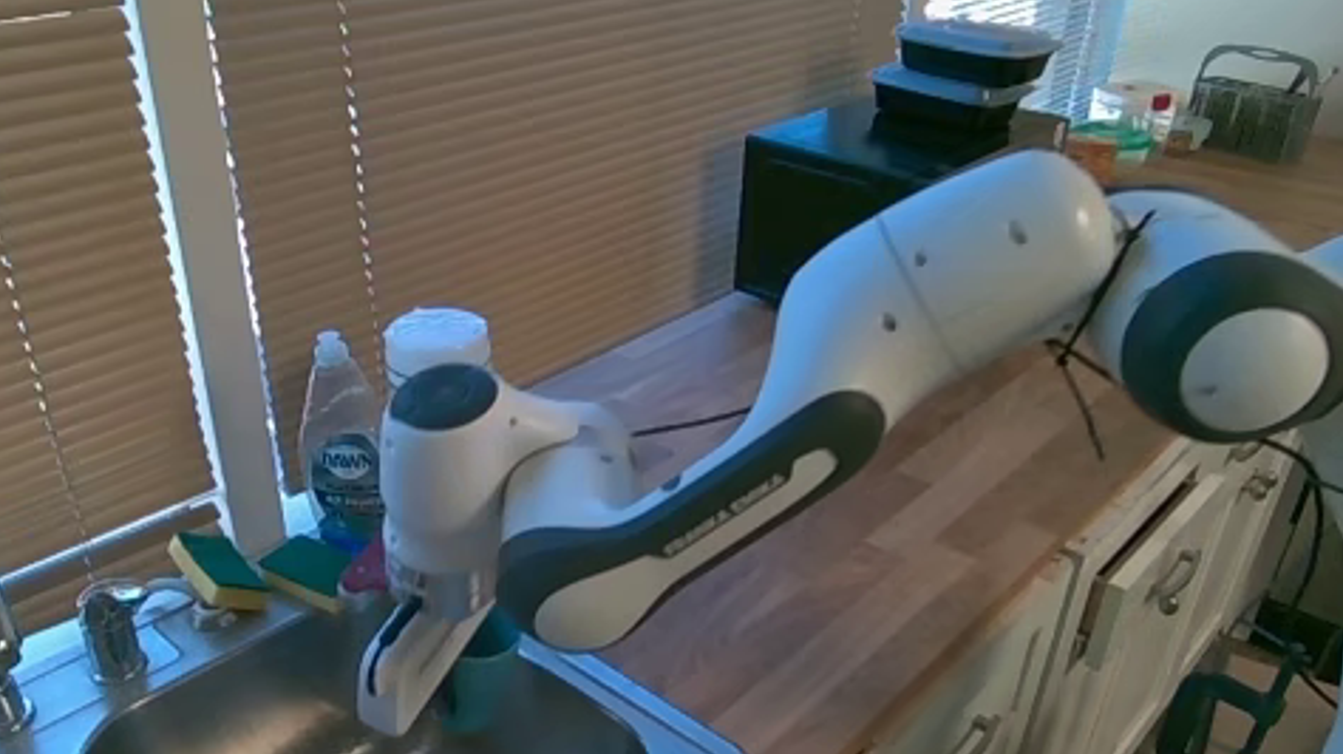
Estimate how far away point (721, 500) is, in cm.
67.7
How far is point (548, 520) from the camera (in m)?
0.721
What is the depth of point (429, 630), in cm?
83.3
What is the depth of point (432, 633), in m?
0.837
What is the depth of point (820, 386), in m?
0.668
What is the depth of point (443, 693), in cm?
93.4
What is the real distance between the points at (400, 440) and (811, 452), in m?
0.260
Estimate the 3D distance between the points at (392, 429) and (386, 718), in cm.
22.3
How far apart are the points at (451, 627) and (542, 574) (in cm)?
20.1
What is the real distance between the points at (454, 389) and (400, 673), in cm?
20.8
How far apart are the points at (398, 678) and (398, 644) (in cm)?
2.5
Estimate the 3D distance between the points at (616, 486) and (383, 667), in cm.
21.3
